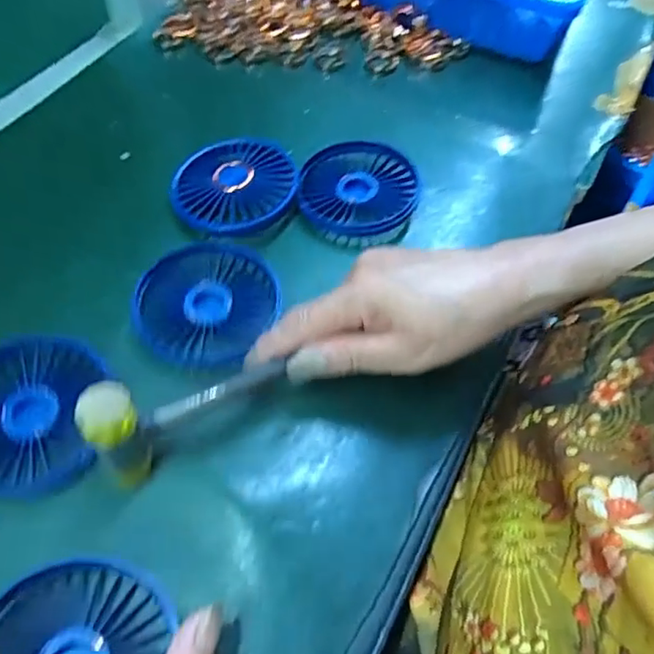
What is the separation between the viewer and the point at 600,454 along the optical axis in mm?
218

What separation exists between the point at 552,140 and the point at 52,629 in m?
0.474

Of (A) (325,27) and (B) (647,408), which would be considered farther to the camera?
(A) (325,27)

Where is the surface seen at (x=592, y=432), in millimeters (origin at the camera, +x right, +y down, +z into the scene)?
(101, 40, 225)

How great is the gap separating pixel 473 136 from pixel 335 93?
124 mm

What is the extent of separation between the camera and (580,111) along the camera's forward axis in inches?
19.70

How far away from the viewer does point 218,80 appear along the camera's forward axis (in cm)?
48.2

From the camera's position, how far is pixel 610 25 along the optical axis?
0.611m

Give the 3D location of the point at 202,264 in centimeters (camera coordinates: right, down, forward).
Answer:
(-7.9, -4.0, 36.3)

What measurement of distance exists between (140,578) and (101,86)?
14.00 inches

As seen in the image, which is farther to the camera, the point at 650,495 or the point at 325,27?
the point at 325,27

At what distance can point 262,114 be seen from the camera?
48.9 centimetres

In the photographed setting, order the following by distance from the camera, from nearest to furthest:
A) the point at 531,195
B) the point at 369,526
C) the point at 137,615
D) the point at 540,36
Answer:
the point at 137,615, the point at 369,526, the point at 531,195, the point at 540,36

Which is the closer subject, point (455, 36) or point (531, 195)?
point (531, 195)

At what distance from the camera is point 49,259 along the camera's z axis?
0.362 metres

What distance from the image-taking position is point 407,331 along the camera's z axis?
28.4 centimetres

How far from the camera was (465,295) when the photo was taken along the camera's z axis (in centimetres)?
28.3

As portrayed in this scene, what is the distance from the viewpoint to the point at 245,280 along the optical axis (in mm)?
358

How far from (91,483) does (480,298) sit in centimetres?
21.6

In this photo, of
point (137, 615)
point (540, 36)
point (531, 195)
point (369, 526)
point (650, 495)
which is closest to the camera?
point (650, 495)

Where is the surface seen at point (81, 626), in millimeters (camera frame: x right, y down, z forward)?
(-108, 131, 249)

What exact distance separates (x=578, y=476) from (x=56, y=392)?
25.6cm

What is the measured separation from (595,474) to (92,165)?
14.60 inches
